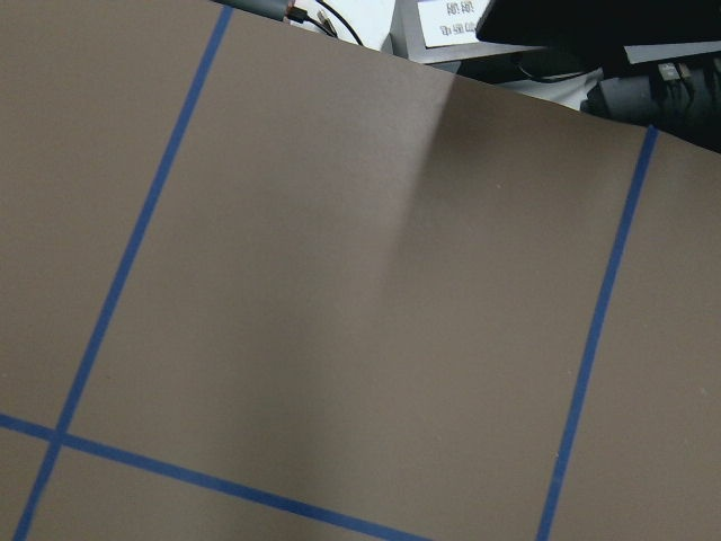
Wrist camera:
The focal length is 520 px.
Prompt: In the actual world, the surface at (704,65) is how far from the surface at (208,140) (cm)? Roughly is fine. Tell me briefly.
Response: Roughly 45 centimetres.

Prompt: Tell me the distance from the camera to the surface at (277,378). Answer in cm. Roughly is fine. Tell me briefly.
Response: Somewhere near 43 centimetres.

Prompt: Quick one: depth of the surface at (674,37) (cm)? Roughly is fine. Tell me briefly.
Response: Roughly 43 centimetres from the viewpoint.

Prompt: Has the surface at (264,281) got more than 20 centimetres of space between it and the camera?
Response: Yep

